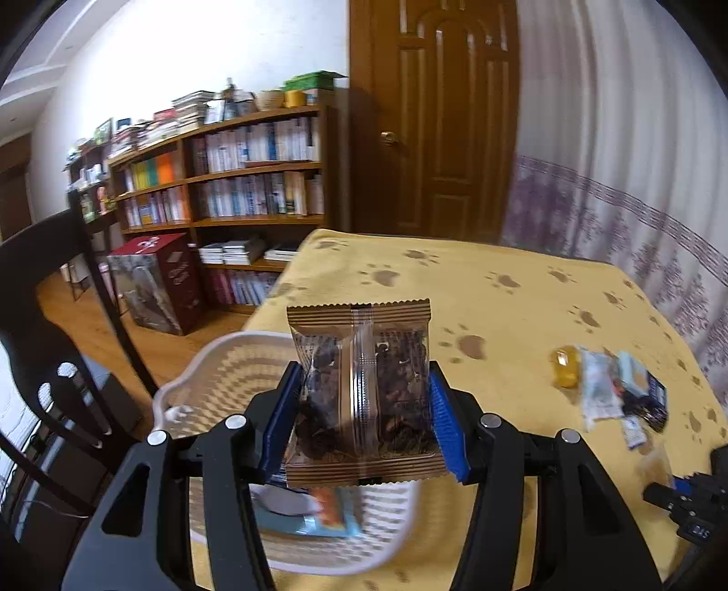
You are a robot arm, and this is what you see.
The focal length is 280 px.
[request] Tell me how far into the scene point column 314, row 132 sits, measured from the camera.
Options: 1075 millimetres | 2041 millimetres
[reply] 1075 millimetres
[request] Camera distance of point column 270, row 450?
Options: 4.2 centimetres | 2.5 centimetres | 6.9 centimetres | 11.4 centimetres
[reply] 6.9 centimetres
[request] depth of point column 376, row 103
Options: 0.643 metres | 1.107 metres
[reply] 1.107 metres
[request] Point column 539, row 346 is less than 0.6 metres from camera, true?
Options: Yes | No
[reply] Yes
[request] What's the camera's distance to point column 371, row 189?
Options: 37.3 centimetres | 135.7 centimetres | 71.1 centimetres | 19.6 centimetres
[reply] 135.7 centimetres
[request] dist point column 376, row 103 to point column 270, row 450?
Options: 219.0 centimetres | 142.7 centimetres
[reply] 142.7 centimetres
